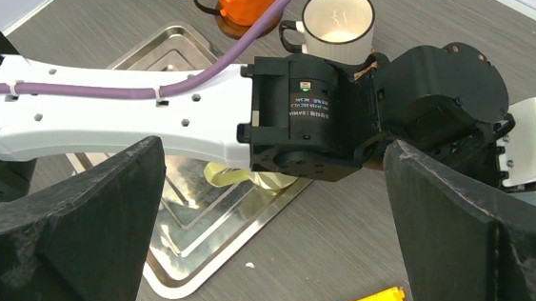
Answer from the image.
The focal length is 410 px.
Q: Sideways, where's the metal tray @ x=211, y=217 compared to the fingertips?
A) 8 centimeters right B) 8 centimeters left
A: B
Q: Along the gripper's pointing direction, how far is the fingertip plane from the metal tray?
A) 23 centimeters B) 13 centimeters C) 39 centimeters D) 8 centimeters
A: B
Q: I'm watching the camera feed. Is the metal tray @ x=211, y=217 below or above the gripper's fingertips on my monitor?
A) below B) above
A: A
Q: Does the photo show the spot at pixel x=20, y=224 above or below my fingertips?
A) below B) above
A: A
